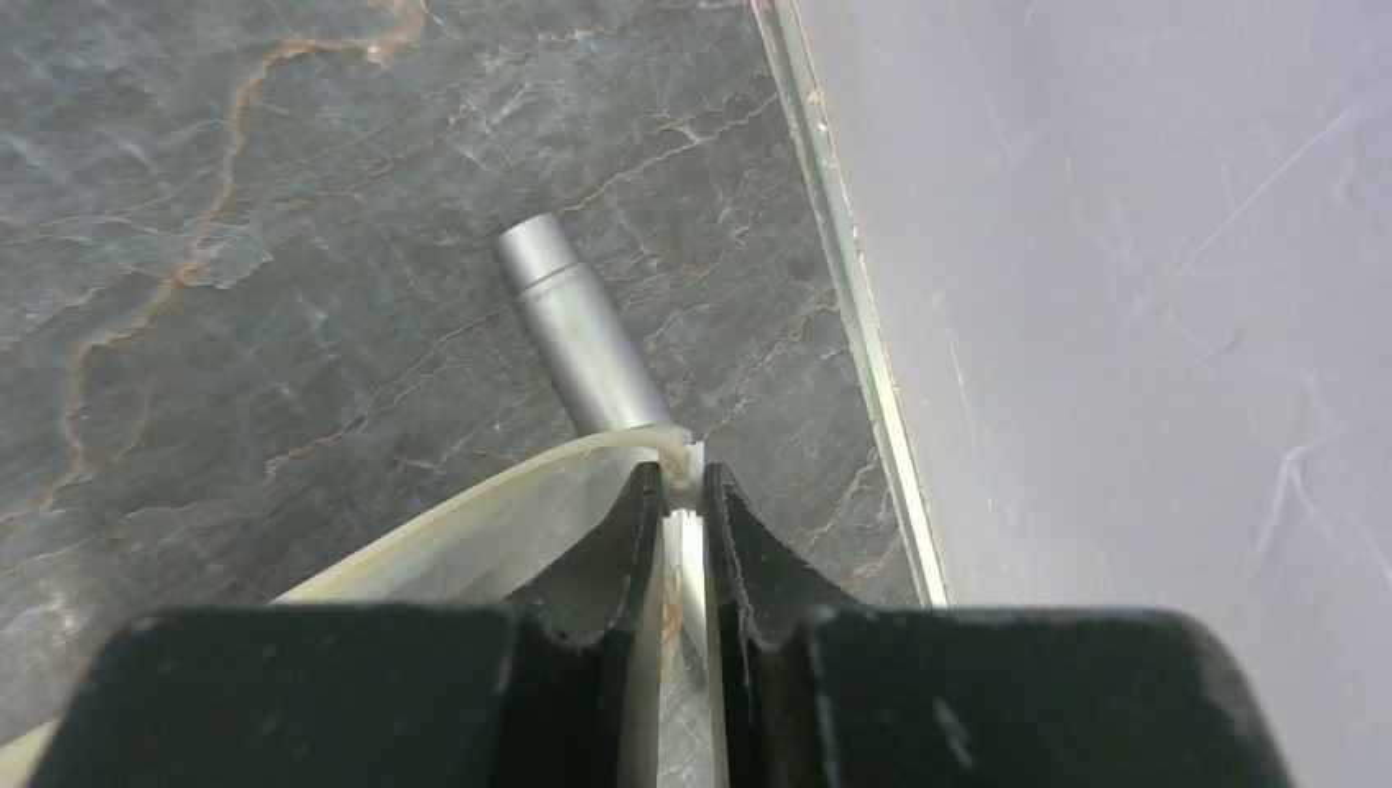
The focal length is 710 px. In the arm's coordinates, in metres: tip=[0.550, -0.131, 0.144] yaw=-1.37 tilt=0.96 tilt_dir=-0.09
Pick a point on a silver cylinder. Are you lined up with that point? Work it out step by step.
Silver cylinder: at (583, 329)
Going straight down, the gripper lands at: (684, 476)
Offset right in the image ≈ 0.002 m
Offset up in the image ≈ 0.041 m
Image right, in the arm's axes = (cos(yaw), sin(yaw)) = (cos(-1.37), sin(-1.37)) = (0.199, -0.980)
Image up, in the arm's axes = (-sin(yaw), cos(yaw)) = (0.980, 0.199)
Move = offset right · image right + offset up · image up = 0.002 · (0.199, -0.980) + 0.041 · (0.980, 0.199) = (0.041, 0.006) m
Target = tip + move = (0.550, -0.131) + (0.041, 0.006) = (0.591, -0.125) m
Distance to move = √(0.041² + 0.006²) = 0.041 m
Lined up (within 0.02 m)? 0.041 ≥ 0.02, so no
